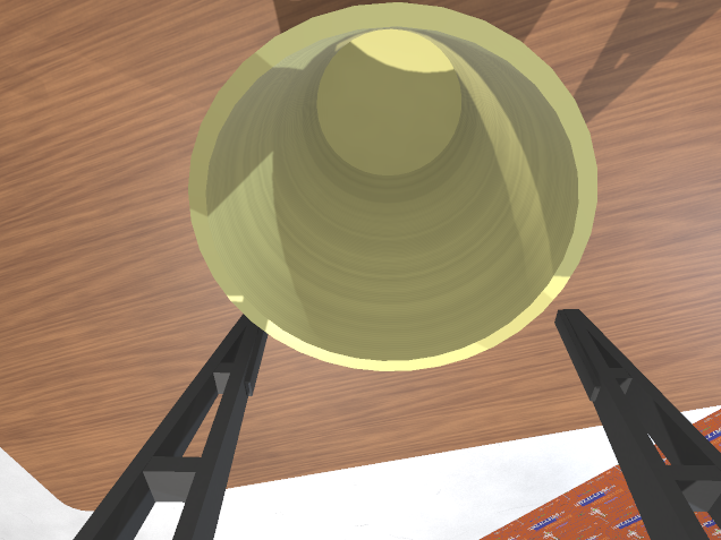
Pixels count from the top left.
Checking: how far is point (427, 86) from my camera right now? (in inches) Round it. 6 inches
Estimate the distance from the camera to the cup at (392, 187). (in inches) Round it. 6 inches
how far apart point (626, 80) and point (427, 86)
(in inches) Round it. 2 inches
